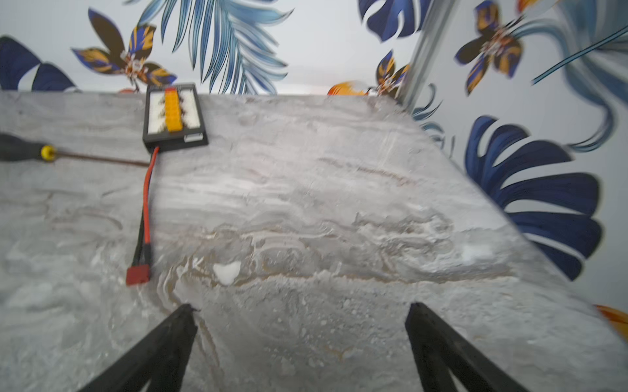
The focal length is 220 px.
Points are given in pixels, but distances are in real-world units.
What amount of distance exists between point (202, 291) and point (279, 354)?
7.0 centimetres

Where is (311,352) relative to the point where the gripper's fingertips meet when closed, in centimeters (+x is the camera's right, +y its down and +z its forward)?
(0.4, 4.9, 5.0)

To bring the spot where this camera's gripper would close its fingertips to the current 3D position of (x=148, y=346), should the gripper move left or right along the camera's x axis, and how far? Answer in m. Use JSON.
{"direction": "left", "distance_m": 0.051}

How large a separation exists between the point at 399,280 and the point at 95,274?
239 mm

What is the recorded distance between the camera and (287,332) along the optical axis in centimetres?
15.2

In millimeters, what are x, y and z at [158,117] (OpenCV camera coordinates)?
(-201, -96, 303)

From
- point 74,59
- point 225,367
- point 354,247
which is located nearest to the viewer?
point 225,367

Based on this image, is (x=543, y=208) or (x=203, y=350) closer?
(x=203, y=350)

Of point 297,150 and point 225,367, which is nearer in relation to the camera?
point 225,367

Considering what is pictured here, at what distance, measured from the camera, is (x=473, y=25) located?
1.029 ft

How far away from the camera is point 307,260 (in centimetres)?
19.1

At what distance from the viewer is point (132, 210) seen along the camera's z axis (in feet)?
0.678

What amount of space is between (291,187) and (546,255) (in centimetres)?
27.8

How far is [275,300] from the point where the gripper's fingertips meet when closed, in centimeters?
7.8

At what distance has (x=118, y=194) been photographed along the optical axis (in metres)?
0.217

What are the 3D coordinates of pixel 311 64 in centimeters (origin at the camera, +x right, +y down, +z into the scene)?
(1.4, -23.9, 44.2)

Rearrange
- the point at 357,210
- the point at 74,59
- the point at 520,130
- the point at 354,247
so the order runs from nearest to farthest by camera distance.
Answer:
the point at 354,247 < the point at 357,210 < the point at 520,130 < the point at 74,59

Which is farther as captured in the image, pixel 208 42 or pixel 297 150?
pixel 208 42

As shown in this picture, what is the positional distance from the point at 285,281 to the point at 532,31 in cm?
37.2

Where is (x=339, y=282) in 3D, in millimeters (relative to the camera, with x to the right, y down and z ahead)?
(29, 70, 180)

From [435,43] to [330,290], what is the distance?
0.411 metres

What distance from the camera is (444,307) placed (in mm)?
174

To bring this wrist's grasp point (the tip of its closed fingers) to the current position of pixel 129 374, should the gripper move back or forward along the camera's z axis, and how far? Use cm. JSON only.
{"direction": "back", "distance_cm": 3.4}

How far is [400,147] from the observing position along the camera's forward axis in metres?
0.344

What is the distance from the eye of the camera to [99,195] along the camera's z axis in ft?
0.699

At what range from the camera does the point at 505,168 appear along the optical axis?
28.2 centimetres

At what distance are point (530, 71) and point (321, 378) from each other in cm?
36.5
